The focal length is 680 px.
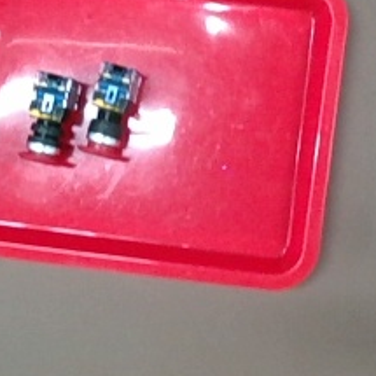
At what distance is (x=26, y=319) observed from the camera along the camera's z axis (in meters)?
0.616

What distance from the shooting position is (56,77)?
573mm

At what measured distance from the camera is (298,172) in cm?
58.8

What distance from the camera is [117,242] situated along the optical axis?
0.601 meters

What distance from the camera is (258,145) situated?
59.3cm

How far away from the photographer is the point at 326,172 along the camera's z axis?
562 millimetres

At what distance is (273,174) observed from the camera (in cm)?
59.3

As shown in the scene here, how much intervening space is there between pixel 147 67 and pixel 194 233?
151mm

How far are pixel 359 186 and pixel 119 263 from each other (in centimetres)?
21.9

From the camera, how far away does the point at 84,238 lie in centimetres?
60.3

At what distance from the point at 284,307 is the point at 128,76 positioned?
24.1 centimetres

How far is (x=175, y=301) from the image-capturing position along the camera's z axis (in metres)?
0.605

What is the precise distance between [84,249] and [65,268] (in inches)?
1.41

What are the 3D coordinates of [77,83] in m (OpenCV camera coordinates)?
(-0.093, -0.089, 0.590)

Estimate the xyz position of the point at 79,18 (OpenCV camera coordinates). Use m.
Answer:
(-0.093, -0.147, 0.602)

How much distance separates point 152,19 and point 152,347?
289 mm

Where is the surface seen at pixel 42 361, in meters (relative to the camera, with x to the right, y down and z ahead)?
(-0.130, 0.156, 0.616)

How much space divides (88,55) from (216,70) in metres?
0.112
